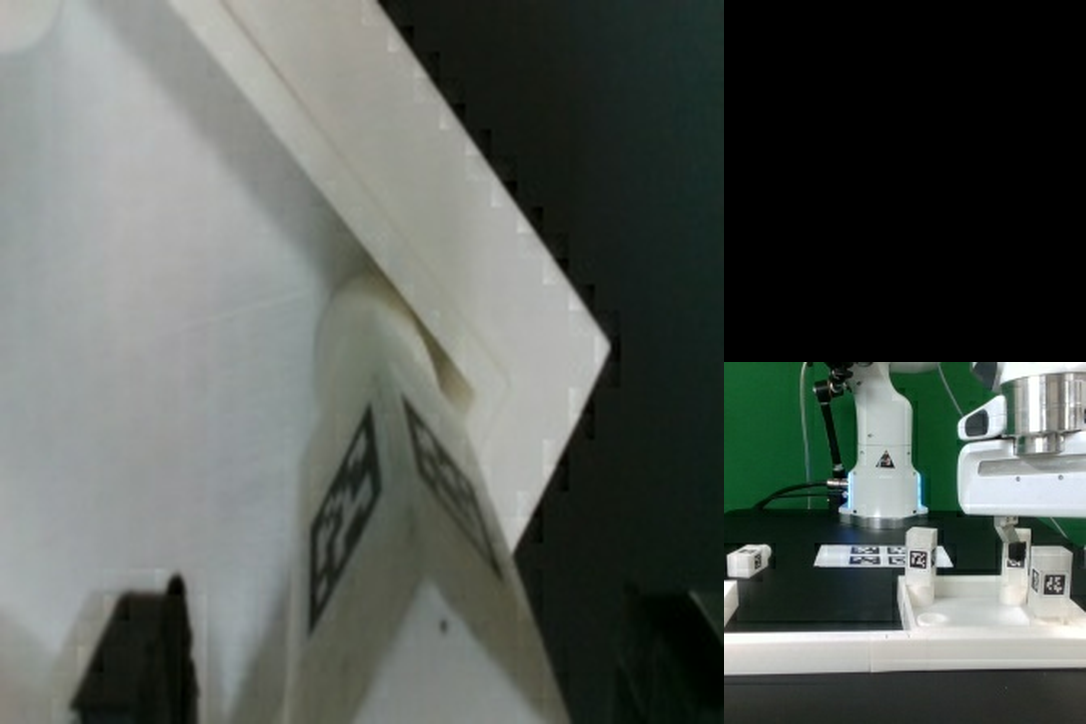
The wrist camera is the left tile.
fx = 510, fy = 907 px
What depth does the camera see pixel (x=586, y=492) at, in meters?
0.18 m
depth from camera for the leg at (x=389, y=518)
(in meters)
0.08 m
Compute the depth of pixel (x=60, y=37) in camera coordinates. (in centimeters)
13 cm
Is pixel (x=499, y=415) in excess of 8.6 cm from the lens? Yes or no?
yes
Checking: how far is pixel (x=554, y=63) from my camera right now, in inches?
6 in
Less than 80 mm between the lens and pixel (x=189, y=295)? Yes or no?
no
